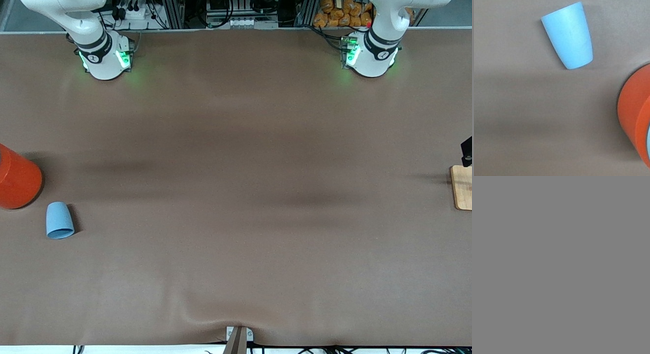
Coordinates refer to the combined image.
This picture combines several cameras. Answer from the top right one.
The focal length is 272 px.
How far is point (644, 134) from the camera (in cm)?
38.3
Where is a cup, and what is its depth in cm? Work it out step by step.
Position in the image: (569, 34)
Edge pixels: (560, 9), (583, 66)
Apparent size = sqrt((583 - 560)^2 + (66 - 9)^2) = 61 px
Actual size ≈ 10.6 cm
Distance from the camera = focal length * actual size / apparent size = 272 * 10.6 / 61 = 47.3 cm
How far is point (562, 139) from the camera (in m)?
0.595
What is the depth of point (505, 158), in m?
0.613
